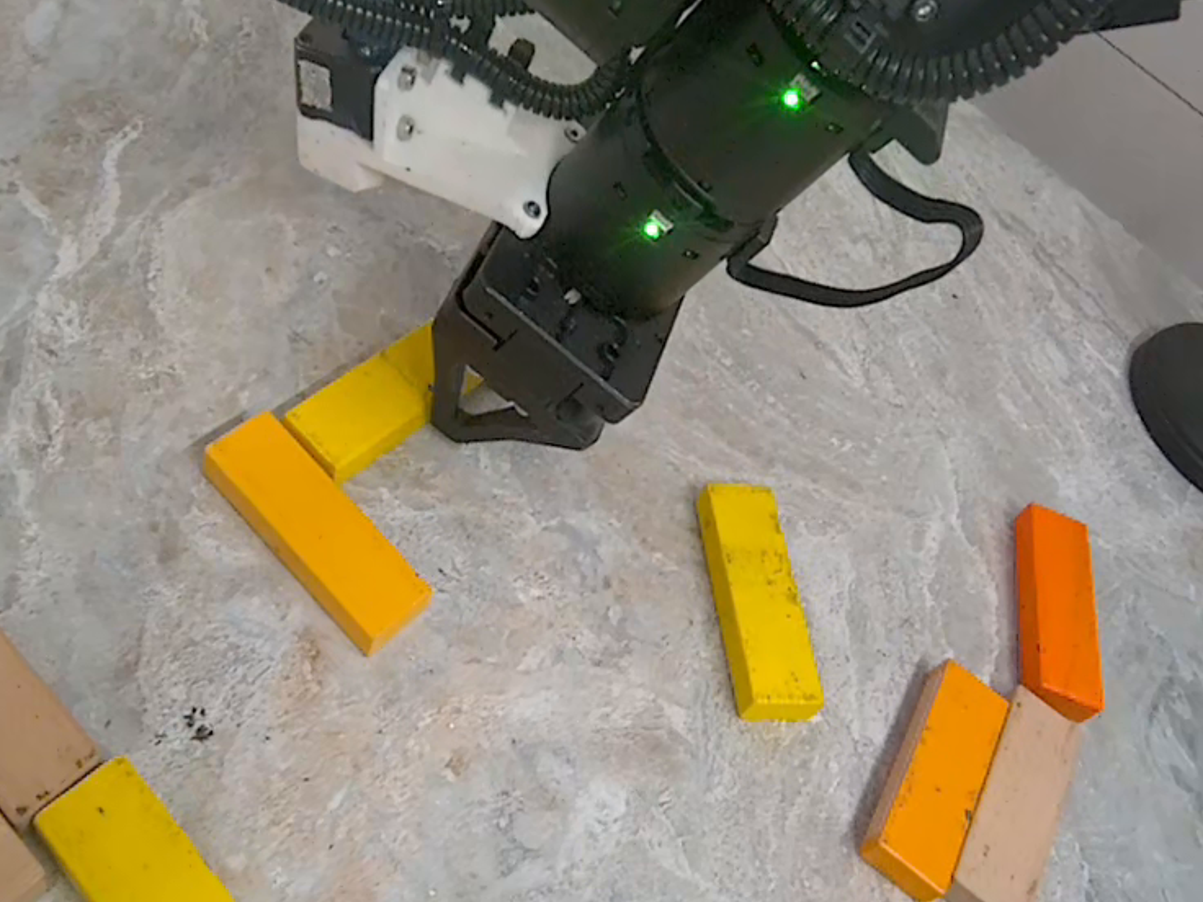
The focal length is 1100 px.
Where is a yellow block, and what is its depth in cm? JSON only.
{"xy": [108, 830], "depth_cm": 31.0}
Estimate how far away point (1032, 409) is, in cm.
54.1
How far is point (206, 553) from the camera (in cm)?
37.6
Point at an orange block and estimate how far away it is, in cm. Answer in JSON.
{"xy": [947, 749], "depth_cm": 40.6}
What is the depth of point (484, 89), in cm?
32.6
